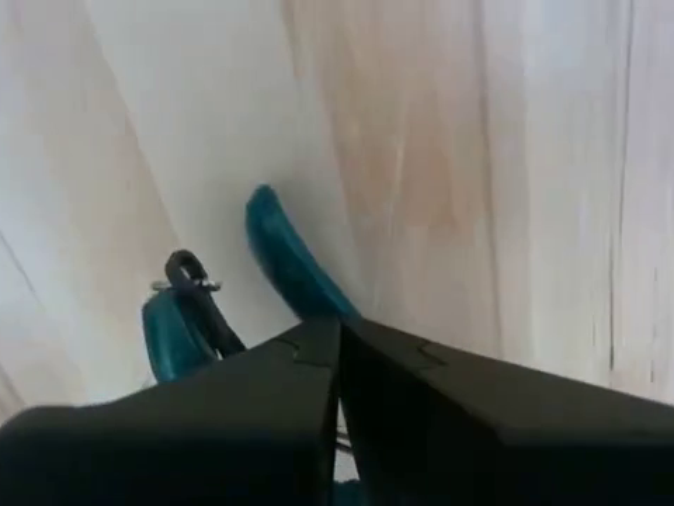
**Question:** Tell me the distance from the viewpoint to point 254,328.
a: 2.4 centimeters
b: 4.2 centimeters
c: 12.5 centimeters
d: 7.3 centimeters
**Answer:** c

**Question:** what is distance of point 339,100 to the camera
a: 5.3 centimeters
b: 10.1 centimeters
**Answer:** b

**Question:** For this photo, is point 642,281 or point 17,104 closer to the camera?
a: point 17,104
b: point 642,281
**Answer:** a

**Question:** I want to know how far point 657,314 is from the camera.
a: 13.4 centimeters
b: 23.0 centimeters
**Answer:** a

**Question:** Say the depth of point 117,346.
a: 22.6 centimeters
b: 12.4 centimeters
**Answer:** b

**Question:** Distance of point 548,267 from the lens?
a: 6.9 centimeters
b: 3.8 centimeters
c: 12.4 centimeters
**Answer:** c

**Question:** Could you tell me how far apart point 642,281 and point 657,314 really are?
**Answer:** 1.3 centimeters

